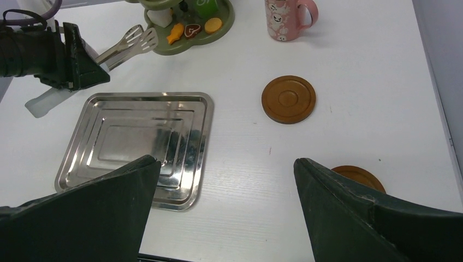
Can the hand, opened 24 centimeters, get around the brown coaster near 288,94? yes
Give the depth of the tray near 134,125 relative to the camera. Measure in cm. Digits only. 55.4
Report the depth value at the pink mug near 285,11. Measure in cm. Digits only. 46.8
